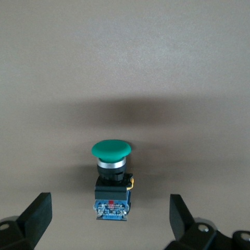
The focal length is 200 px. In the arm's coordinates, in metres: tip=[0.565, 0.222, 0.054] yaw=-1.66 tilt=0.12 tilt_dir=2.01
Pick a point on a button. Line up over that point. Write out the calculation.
Button: at (111, 179)
Where the gripper would land: (117, 181)
Error right in the image ≈ -0.006 m
Error up in the image ≈ 0.000 m
Image right, in the arm's axes = (cos(yaw), sin(yaw)) = (cos(-1.66), sin(-1.66)) = (-0.089, -0.996)
Image up, in the arm's axes = (-sin(yaw), cos(yaw)) = (0.996, -0.089)
Move = error right * image right + error up * image up = -0.006 * (-0.089, -0.996) + 0.000 * (0.996, -0.089) = (0.001, 0.006) m
New position = tip + move = (0.565, 0.222) + (0.001, 0.006) = (0.566, 0.228) m
Distance to move = sqrt(0.001^2 + 0.006^2) = 0.006 m
Lined up to begin with (within 0.02 m)? 0.006 < 0.02, so yes
